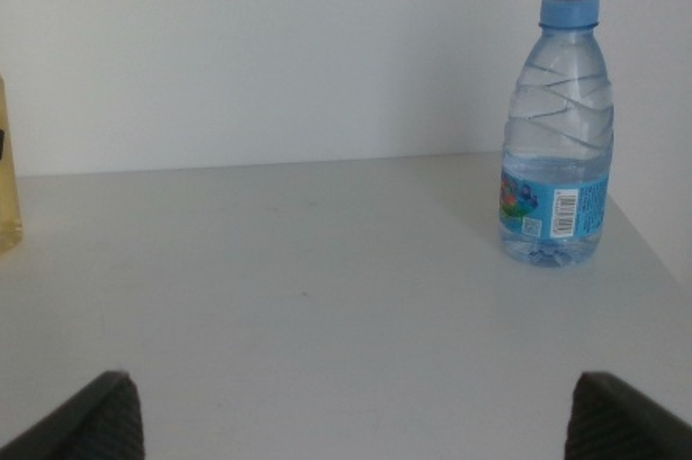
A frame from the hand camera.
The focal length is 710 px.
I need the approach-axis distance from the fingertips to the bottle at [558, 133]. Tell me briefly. About 315 millimetres.
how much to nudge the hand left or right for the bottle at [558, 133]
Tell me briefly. Probably 134 millimetres right.
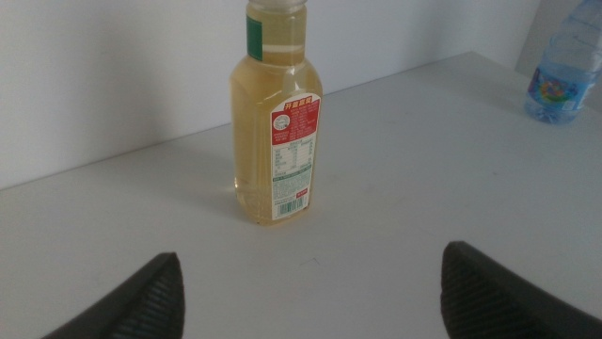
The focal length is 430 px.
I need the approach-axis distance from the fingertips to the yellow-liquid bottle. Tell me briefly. About 194 millimetres.
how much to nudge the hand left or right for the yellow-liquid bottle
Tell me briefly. Probably 22 millimetres left.
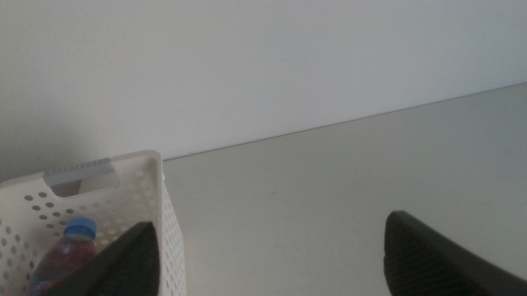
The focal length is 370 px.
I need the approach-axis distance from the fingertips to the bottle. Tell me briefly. About 217 millimetres.
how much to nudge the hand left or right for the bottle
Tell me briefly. Probably 198 millimetres left.
